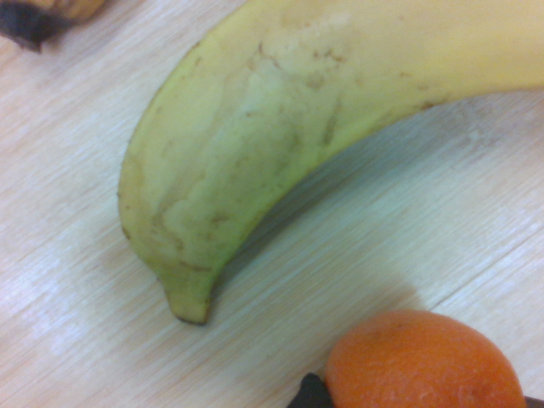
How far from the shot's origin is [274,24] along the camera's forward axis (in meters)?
0.117

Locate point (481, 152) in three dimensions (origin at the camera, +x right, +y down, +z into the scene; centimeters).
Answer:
(7.2, -1.6, 18.0)

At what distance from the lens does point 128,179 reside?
0.450 feet

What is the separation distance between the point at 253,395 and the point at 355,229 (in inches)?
2.59

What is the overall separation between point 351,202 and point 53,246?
0.318ft

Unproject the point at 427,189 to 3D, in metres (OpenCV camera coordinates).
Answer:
(0.053, -0.003, 0.178)

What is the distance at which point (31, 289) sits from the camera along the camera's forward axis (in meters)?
0.163

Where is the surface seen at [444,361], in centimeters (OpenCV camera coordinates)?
(4.0, 3.8, 12.3)

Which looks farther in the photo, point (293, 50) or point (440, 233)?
point (440, 233)

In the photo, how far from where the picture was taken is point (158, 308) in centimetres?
16.9

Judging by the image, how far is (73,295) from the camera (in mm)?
165

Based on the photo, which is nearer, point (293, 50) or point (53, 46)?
point (293, 50)

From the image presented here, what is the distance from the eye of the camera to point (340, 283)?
0.176 meters

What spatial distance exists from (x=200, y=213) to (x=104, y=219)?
0.152 ft

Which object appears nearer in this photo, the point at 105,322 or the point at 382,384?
the point at 382,384

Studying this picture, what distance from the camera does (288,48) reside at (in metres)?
0.116

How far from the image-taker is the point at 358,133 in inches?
4.96

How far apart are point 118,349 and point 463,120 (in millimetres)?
138

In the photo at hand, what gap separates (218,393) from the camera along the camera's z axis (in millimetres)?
173

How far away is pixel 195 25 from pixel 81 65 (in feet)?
0.122
